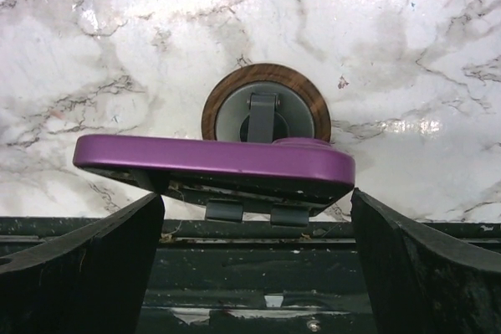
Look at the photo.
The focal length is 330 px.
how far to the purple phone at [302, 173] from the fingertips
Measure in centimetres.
approximately 8.0 cm
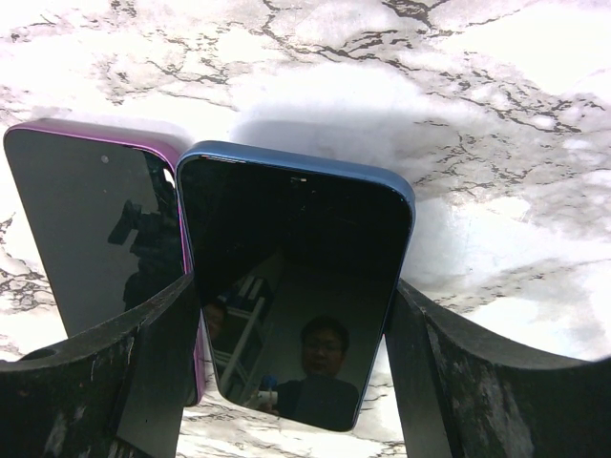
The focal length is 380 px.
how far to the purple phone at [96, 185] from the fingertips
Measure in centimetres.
approximately 8.2 cm
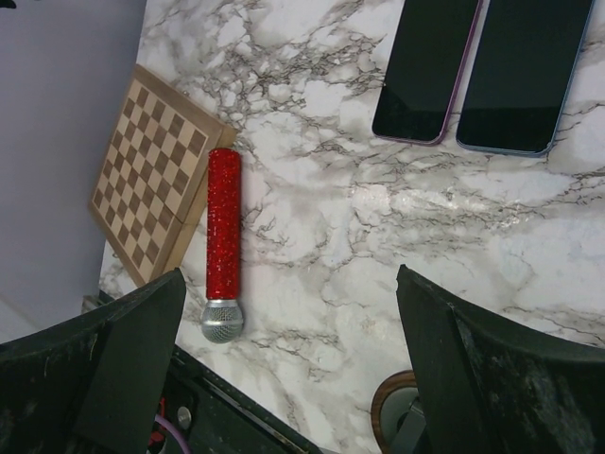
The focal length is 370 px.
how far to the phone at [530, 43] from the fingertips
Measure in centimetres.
approximately 27.0 cm
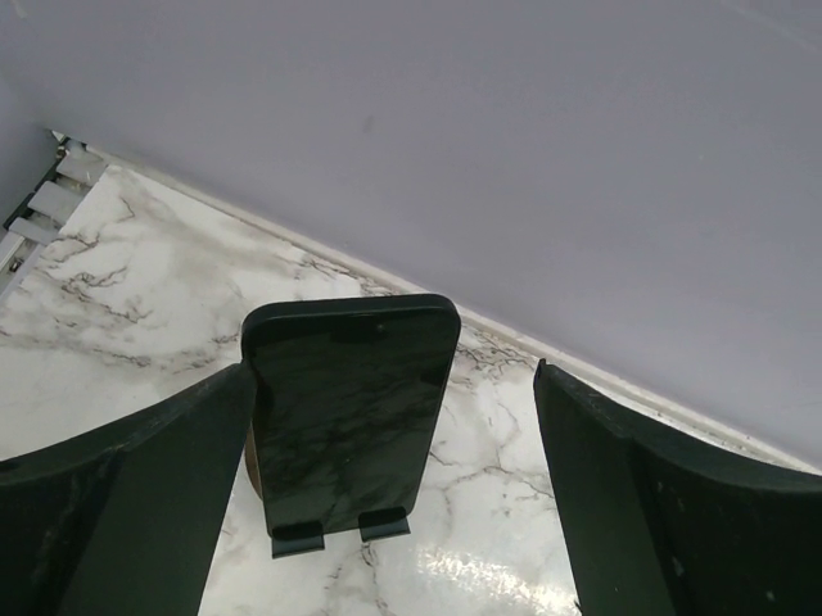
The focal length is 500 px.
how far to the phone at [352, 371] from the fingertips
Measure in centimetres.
approximately 2.5 cm
